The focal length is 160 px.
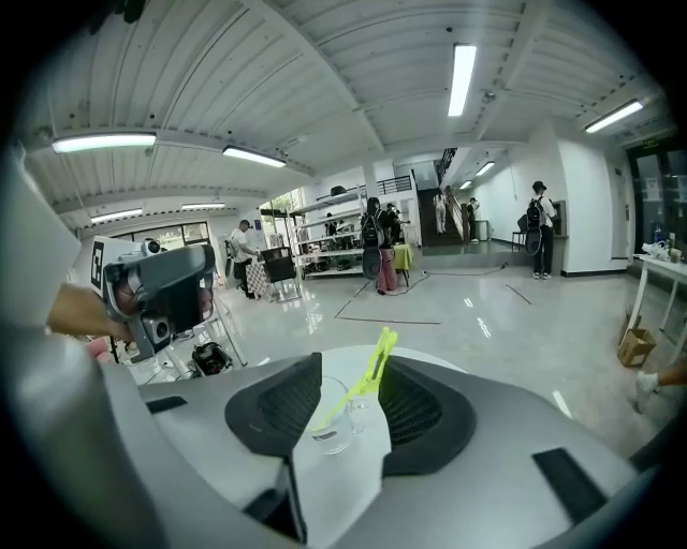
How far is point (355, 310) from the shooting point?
7.619ft

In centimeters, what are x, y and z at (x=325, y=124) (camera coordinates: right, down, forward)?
(-32.9, -250.2, 211.2)

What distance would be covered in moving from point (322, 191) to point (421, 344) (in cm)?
709.9

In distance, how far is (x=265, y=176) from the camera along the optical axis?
11.387 ft

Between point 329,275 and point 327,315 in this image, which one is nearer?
point 327,315

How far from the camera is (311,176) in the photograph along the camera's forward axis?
12.413 ft

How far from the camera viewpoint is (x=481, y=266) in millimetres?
3075

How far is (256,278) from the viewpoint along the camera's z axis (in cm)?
296.4

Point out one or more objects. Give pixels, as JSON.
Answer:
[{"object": "cup", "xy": [334, 424]}, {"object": "stick", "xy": [370, 375]}]

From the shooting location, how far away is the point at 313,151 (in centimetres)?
291.7

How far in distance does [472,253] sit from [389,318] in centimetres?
297.1

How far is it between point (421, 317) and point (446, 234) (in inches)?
202.33

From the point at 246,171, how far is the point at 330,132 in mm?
2051

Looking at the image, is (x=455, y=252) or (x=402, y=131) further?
(x=455, y=252)

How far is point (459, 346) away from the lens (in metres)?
1.25

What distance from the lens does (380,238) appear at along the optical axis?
2217mm

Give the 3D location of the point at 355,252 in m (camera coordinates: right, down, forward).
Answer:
(0.243, -0.541, 3.817)

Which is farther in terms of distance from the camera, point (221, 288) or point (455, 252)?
point (221, 288)
